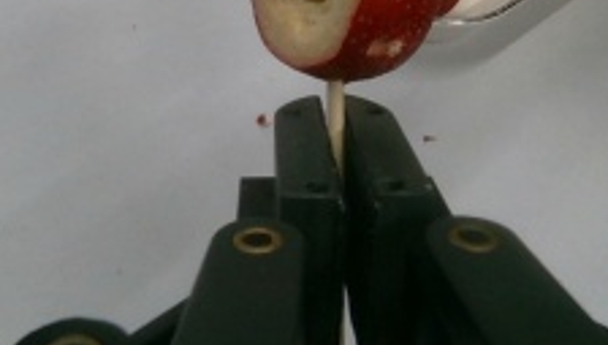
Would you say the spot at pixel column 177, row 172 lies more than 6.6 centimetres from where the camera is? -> Yes
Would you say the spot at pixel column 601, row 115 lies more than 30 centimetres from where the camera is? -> No
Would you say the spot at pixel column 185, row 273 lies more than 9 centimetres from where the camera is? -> Yes
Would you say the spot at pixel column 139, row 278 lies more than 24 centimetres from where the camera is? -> No
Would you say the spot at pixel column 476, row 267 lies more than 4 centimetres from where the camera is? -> Yes
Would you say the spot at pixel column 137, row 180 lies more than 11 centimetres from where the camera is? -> Yes
